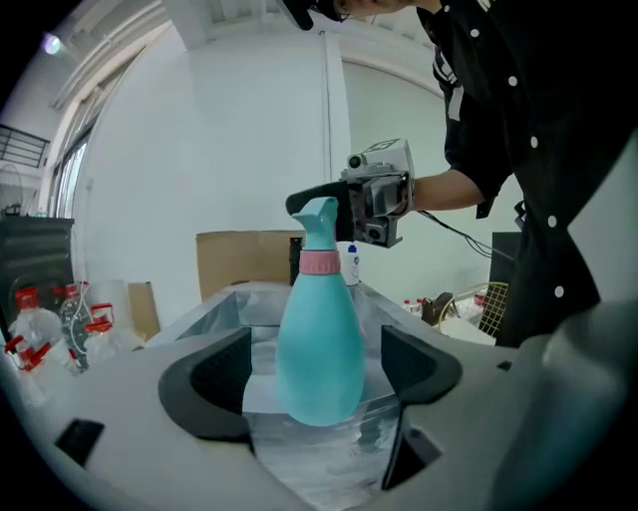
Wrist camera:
- lens-to-pink collar at <322, 263> distance: 11.7cm
- the teal spray bottle at <320, 338> depth: 10.7cm
- sensor-to-point at <197, 248> distance: 56.2cm
- depth to the point at <258, 296>: 46.8cm
- camera depth of the point at <450, 274>: 104.2cm
